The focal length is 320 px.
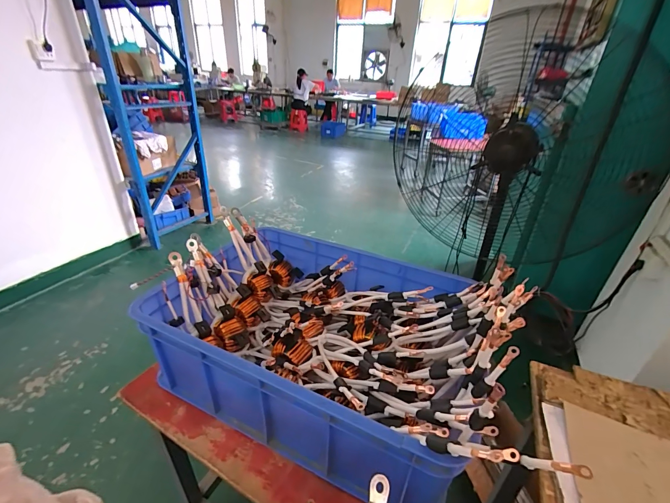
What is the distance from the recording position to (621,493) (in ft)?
1.517

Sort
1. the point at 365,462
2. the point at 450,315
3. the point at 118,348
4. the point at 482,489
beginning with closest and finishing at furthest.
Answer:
1. the point at 365,462
2. the point at 450,315
3. the point at 482,489
4. the point at 118,348

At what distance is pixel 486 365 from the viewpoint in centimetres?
43.9

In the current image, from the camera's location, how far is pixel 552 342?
69.07 inches

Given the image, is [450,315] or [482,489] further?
[482,489]

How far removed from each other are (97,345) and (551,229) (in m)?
2.548

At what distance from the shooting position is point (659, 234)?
115.2cm

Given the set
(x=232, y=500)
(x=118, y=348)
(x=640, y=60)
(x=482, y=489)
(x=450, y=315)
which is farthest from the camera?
(x=118, y=348)

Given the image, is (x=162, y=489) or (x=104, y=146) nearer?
(x=162, y=489)

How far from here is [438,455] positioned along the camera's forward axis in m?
0.374

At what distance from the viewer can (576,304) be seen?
1.818 meters

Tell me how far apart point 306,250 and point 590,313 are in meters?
1.361

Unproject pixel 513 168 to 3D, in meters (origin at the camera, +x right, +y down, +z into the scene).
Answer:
(0.622, -0.291, 1.105)

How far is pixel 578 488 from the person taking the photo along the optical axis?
46.4cm

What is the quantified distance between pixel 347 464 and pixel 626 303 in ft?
4.592

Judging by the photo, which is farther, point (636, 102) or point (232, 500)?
point (636, 102)

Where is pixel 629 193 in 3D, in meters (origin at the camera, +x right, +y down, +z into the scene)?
(1.346, -0.266, 1.446)

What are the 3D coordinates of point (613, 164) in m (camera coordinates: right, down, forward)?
(1.316, -0.411, 1.495)

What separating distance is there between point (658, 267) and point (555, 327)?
730mm

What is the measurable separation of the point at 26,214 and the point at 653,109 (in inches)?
139.00

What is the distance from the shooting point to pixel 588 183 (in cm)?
157.6

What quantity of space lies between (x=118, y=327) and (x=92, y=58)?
5.680 feet

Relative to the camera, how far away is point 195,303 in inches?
26.81
